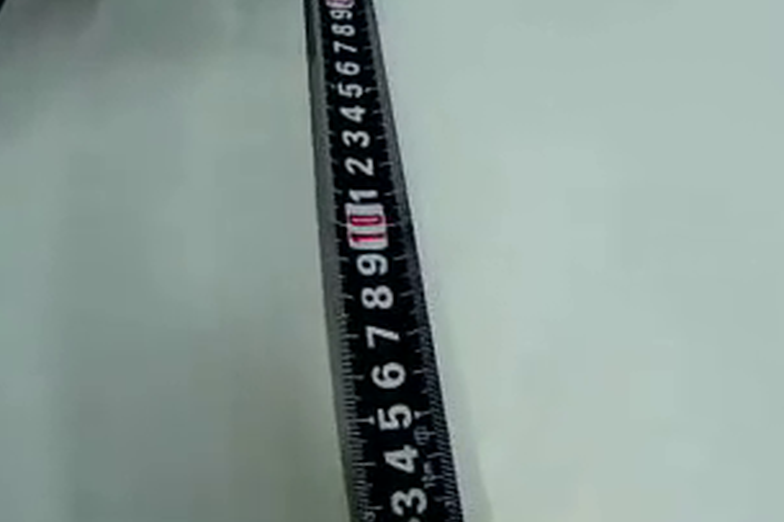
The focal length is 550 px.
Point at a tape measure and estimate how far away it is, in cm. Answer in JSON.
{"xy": [389, 402], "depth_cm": 12.4}
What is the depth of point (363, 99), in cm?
15.2
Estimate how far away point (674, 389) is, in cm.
13.6
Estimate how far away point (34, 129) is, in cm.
17.2
